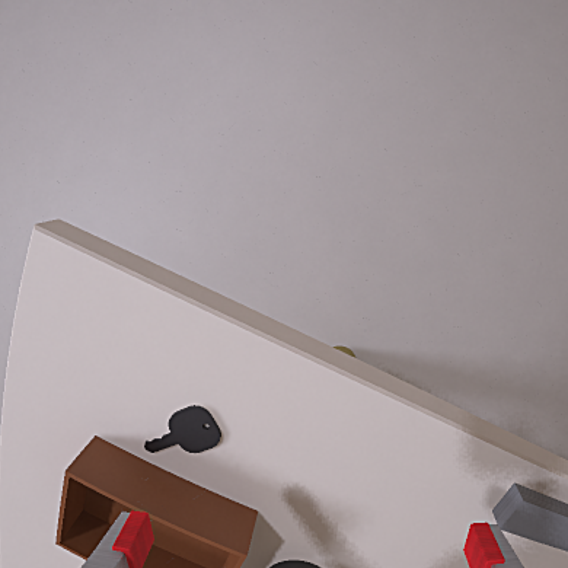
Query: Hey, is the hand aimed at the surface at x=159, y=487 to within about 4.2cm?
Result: No
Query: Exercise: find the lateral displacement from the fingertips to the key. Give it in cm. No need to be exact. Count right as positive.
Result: -7
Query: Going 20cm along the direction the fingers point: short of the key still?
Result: No
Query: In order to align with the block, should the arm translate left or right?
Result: right
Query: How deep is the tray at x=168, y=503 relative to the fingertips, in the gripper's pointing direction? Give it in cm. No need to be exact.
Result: 8
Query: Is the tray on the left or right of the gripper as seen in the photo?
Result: left
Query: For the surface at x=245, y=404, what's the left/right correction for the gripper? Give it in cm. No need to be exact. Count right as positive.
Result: -4
